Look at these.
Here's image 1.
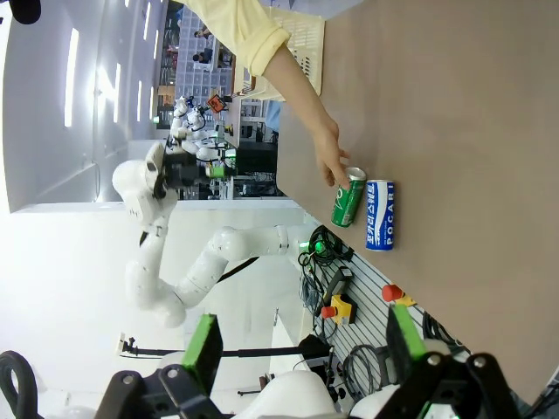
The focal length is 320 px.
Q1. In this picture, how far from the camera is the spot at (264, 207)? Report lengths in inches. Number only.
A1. 83.5

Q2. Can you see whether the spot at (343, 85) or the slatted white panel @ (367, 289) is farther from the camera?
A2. slatted white panel @ (367, 289)

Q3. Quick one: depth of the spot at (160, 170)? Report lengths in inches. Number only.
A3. 28.6

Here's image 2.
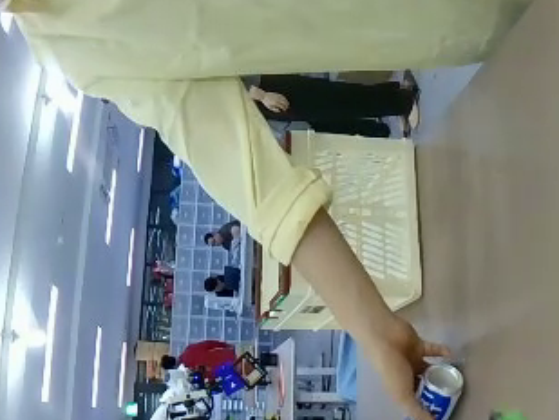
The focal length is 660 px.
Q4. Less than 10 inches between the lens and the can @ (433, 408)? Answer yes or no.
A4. no

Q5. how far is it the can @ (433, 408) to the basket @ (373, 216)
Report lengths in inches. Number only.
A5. 12.0

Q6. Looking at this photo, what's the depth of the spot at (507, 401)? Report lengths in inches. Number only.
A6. 25.4

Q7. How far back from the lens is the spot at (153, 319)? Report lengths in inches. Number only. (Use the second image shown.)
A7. 218.3

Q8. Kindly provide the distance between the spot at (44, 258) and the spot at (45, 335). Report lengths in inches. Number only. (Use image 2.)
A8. 25.6

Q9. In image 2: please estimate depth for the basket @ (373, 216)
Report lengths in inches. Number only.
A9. 37.4

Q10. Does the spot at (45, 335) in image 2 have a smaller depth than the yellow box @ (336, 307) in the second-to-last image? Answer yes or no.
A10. no

